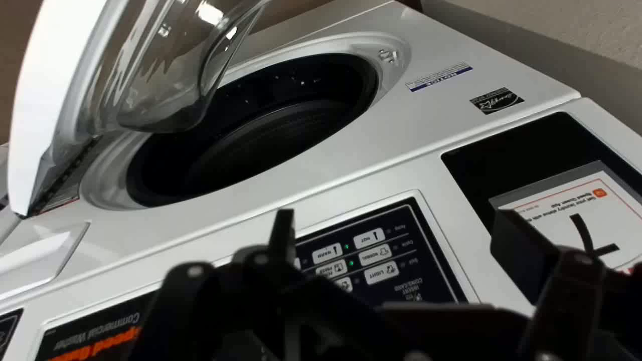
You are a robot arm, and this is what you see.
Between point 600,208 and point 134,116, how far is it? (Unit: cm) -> My estimate is 49.8 cm.
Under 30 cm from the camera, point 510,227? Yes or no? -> Yes
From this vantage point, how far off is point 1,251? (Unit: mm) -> Its depth is about 466 mm.
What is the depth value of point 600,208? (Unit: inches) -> Roughly 9.8 in from the viewpoint.
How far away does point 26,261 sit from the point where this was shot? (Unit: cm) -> Point 26,261 sits about 43.5 cm away.
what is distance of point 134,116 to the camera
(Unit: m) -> About 0.476 m.
